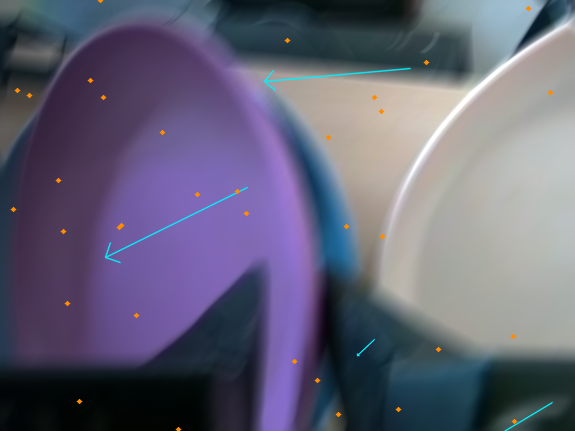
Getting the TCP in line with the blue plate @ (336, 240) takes 18 mm to the right and 1 mm up.
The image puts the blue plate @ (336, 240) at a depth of 134 mm.
